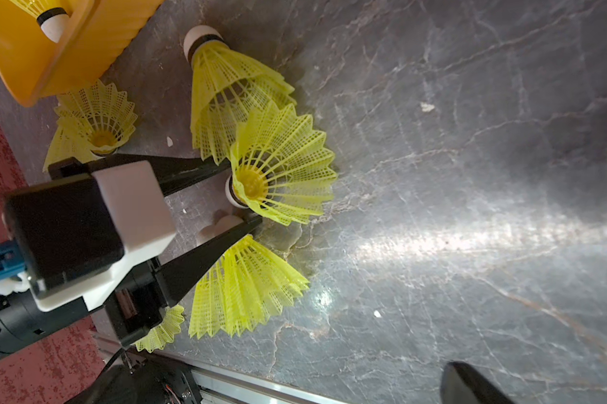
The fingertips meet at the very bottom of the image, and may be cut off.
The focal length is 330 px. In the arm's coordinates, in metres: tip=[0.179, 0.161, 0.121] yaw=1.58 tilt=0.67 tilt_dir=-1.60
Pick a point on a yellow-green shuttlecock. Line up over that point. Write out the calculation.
Yellow-green shuttlecock: at (236, 84)
Where the gripper would land: (418, 226)
Offset right in the picture: about -0.102 m
Offset up in the picture: about 0.063 m
Picture right, in the arm's axes = (cos(yaw), sin(yaw)) = (cos(1.58), sin(1.58)) = (-0.009, 1.000)
Picture up, in the arm's axes = (-sin(yaw), cos(yaw)) = (-1.000, -0.009)
Move = offset right * picture right + offset up * picture up = -0.102 * (-0.009, 1.000) + 0.063 * (-1.000, -0.009) = (-0.062, -0.103) m
Goal = tip + move = (0.179, 0.161) + (-0.062, -0.103) = (0.117, 0.058) m
Length of the move = sqrt((-0.062)^2 + (-0.103)^2) = 0.120 m
Lined up already (within 0.02 m)? 0.120 >= 0.02, so no
